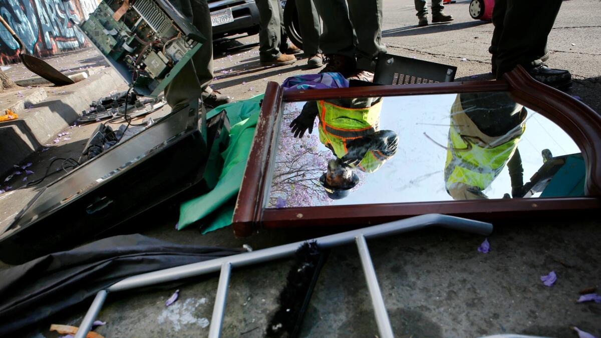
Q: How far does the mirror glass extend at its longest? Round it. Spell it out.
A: Eighty-two centimetres.
